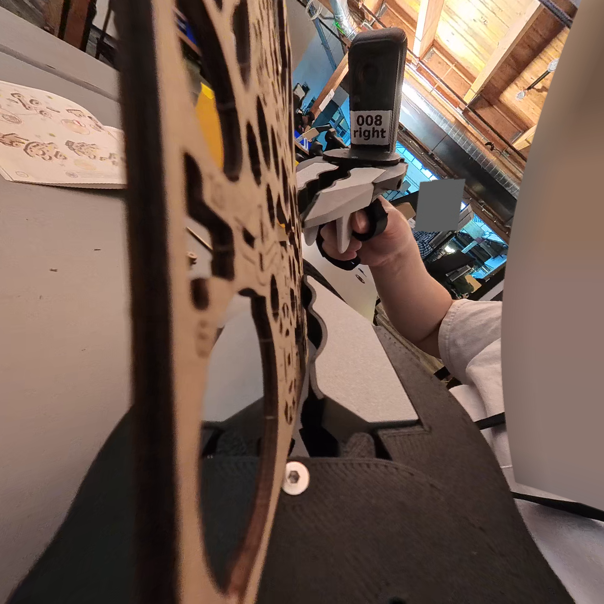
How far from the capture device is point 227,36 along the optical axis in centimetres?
4.0

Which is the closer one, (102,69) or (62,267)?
(62,267)

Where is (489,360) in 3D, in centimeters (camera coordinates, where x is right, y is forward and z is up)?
(20.4, 27.5, -6.4)

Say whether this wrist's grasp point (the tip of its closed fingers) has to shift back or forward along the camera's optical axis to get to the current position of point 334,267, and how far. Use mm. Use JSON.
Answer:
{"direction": "forward", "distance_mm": 432}

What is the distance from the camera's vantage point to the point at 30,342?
0.128 meters

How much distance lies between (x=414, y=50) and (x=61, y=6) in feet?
16.415

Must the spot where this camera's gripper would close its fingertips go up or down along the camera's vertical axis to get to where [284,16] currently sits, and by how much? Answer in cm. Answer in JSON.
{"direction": "up", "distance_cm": 7.8}

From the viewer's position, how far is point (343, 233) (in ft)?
0.644

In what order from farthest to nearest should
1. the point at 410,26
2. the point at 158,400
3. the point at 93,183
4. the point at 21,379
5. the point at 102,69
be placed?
the point at 410,26 → the point at 102,69 → the point at 93,183 → the point at 21,379 → the point at 158,400

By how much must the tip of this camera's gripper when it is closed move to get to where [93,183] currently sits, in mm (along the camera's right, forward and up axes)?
(-188, 76, 92)

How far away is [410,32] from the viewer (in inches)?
176.68

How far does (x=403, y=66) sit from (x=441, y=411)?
0.266 meters

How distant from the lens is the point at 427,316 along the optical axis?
0.360 metres

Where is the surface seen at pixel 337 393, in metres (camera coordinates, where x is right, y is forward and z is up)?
(0.010, 0.071, -0.026)

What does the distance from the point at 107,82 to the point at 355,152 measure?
0.511 meters

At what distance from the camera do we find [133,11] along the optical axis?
26 millimetres

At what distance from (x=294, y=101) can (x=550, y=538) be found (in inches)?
249.26

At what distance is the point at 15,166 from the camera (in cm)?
19.3

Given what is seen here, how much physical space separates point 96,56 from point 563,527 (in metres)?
2.969

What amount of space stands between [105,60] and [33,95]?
2408mm

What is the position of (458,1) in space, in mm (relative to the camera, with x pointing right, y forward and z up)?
(2152, 3492, 4138)

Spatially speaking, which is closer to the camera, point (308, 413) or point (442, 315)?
point (308, 413)

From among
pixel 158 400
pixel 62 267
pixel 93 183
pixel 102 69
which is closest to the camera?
pixel 158 400

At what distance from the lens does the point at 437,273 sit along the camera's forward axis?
6.733 ft

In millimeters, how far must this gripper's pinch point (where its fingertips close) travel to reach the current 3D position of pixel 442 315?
292

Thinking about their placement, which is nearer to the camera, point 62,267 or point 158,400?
point 158,400

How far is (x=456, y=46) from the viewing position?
161.79 inches
